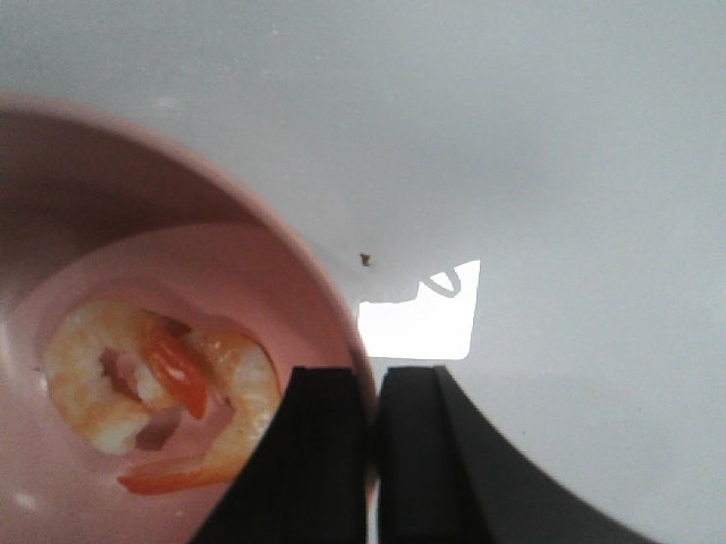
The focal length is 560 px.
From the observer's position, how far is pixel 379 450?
0.291ft

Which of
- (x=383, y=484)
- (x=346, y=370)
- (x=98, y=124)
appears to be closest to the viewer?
(x=383, y=484)

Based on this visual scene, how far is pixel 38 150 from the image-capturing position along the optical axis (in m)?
0.127

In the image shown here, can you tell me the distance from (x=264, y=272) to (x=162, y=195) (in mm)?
35

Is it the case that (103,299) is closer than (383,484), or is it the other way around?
(383,484)

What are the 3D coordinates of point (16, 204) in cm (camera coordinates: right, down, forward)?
(-8.2, -1.3, 13.5)

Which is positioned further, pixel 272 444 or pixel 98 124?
pixel 98 124

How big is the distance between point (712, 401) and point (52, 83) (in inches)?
8.78

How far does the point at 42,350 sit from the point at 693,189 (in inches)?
7.60

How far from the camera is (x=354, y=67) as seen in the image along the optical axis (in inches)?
5.98

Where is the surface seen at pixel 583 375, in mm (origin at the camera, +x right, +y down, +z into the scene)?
(73, 38, 183)

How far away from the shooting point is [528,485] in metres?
0.073

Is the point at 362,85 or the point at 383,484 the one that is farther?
the point at 362,85

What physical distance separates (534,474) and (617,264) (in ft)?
0.381

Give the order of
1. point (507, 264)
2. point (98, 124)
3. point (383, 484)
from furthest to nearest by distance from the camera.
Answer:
point (507, 264), point (98, 124), point (383, 484)

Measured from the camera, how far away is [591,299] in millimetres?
176

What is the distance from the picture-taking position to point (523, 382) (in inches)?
7.16

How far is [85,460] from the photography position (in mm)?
157

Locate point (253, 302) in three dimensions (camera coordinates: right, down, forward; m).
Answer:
(-0.031, 0.012, 0.162)

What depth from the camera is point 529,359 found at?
0.590 feet

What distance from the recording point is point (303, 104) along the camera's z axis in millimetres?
152

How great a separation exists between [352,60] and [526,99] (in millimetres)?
51
